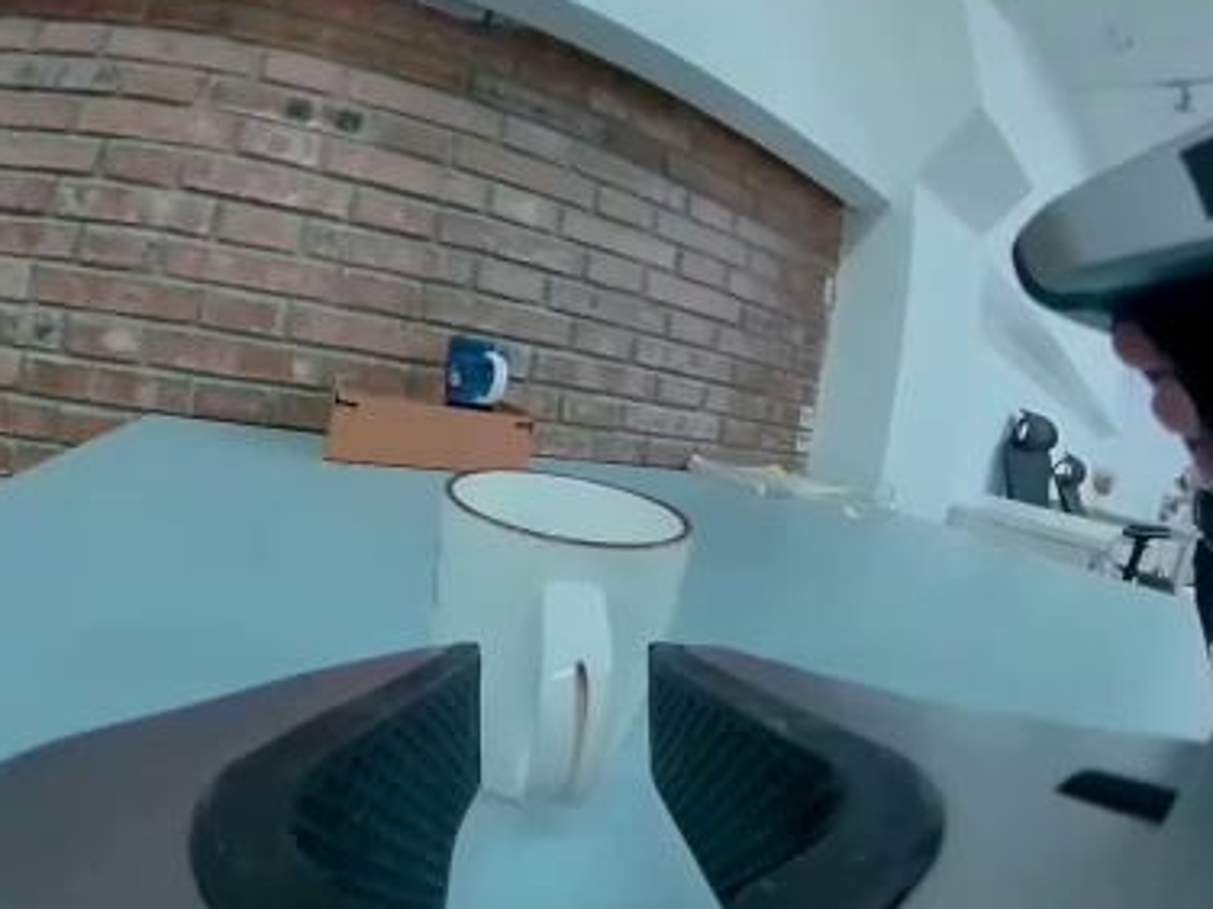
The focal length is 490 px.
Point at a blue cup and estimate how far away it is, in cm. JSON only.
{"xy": [479, 372], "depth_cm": 56.5}
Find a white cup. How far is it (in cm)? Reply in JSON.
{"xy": [559, 575], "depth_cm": 10.2}
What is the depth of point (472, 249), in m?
0.686
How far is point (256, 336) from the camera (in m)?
0.578
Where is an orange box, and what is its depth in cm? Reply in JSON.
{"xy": [379, 430], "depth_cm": 51.3}
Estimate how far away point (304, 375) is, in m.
0.611
